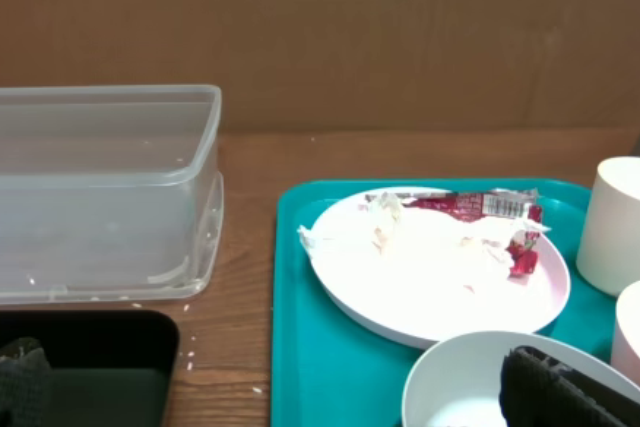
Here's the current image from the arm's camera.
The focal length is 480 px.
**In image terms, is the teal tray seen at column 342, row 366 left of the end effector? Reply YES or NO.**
NO

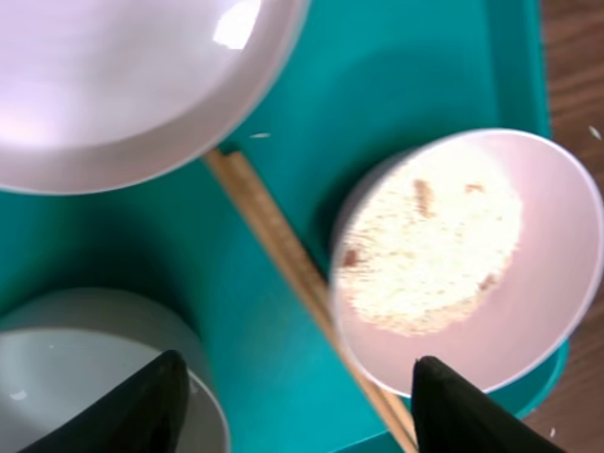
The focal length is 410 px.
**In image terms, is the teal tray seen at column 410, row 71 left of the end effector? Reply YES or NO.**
NO

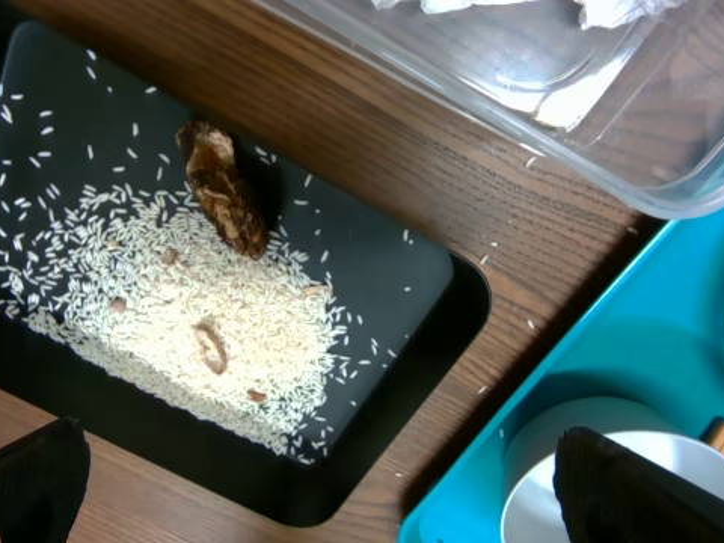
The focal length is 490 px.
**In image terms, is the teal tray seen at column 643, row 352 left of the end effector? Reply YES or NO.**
NO

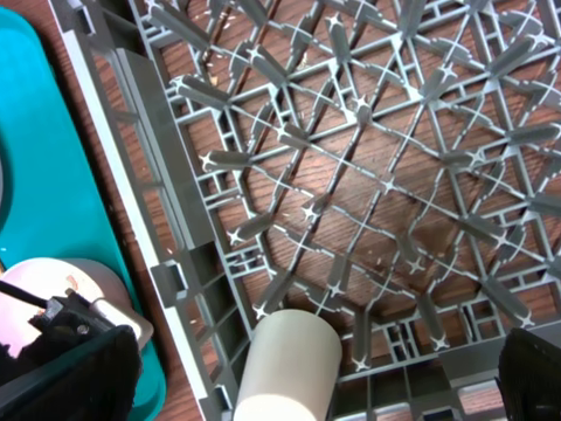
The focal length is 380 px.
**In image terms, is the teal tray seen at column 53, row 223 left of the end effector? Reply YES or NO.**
YES

